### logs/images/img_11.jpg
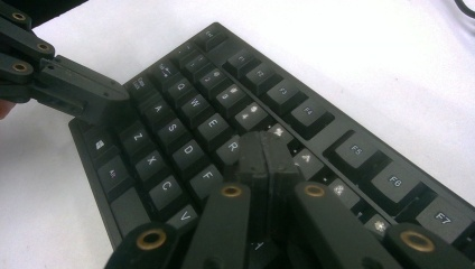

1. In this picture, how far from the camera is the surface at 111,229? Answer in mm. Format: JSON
{"estimate_mm": 119}
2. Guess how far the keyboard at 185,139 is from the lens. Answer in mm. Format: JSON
{"estimate_mm": 131}
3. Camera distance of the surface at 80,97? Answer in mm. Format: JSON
{"estimate_mm": 130}
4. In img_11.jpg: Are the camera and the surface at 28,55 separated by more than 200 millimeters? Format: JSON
{"estimate": false}
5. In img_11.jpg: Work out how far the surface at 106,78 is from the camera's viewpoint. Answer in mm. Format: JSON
{"estimate_mm": 142}
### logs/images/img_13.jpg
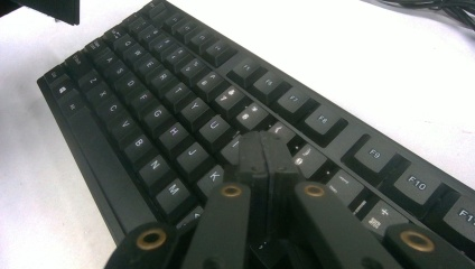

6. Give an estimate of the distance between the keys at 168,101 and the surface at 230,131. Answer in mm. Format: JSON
{"estimate_mm": 48}
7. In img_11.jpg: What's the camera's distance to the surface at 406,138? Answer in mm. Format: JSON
{"estimate_mm": 129}
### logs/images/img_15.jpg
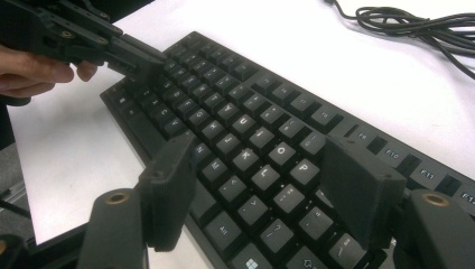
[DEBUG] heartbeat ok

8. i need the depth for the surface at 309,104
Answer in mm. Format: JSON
{"estimate_mm": 173}
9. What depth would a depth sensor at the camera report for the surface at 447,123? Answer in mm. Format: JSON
{"estimate_mm": 167}
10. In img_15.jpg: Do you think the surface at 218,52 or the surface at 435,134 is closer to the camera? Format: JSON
{"estimate": "surface at 435,134"}
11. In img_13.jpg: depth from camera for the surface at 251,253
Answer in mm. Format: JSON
{"estimate_mm": 84}
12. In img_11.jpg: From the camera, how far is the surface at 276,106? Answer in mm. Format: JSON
{"estimate_mm": 129}
